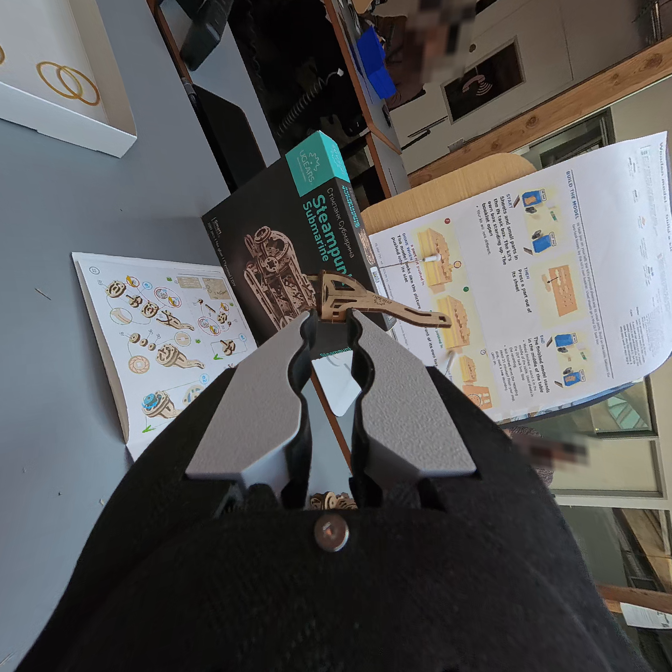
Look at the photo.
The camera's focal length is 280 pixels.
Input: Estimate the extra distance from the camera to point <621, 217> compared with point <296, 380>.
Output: ~234 mm
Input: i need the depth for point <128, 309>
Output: ~232 mm
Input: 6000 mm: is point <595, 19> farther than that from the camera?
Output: no
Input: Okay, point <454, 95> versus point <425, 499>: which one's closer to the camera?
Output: point <425, 499>
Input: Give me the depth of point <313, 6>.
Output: ~1404 mm
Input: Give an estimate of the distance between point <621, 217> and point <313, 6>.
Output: ~1899 mm
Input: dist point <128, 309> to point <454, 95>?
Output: ~4798 mm
